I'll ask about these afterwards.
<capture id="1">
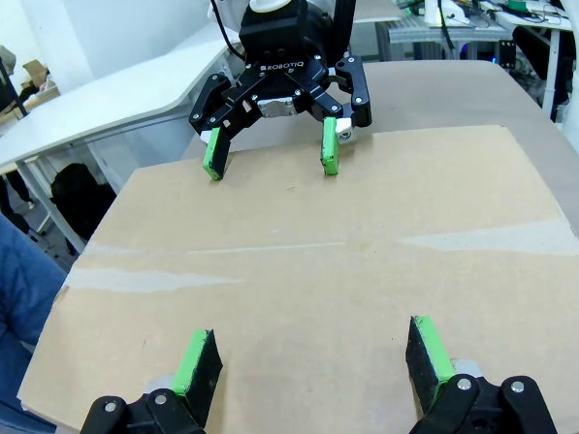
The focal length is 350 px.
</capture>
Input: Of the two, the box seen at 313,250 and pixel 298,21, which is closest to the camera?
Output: Looks like the box seen at 313,250.
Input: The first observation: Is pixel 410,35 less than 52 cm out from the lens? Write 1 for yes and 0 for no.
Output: 0
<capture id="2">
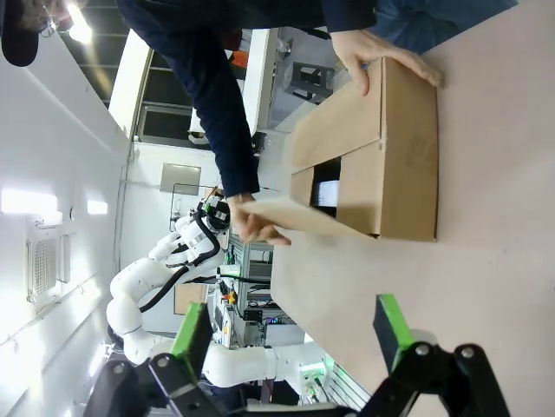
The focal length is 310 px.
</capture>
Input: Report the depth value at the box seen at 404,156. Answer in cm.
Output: It's 37.9 cm away.
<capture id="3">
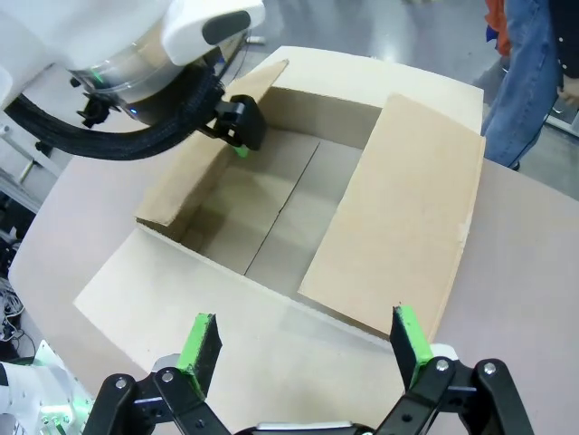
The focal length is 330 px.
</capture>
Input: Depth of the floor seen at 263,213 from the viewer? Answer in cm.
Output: The depth is 44.4 cm.
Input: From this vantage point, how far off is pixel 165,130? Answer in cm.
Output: Roughly 18.9 cm.
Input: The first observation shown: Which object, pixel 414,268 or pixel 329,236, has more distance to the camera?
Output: The farther one is pixel 329,236.
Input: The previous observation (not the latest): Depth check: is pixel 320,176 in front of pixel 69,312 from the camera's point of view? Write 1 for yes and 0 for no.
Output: 1
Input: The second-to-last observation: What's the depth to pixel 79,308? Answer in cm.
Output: The depth is 311.4 cm.
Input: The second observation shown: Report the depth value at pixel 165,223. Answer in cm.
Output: 472.1 cm.
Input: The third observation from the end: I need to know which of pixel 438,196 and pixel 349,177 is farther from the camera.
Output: The more distant is pixel 349,177.
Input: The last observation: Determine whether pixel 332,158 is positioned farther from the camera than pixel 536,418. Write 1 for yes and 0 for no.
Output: 1
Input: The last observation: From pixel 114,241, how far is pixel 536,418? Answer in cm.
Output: About 65.7 cm, straight-line.
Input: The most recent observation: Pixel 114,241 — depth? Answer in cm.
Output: The depth is 48.6 cm.
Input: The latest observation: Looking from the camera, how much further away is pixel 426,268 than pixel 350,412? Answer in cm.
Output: About 3.7 cm further away.
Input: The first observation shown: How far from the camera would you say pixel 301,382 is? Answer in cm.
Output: Pixel 301,382 sits about 14.5 cm away.
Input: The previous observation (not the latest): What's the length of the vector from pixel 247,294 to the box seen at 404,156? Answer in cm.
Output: Around 209.6 cm.
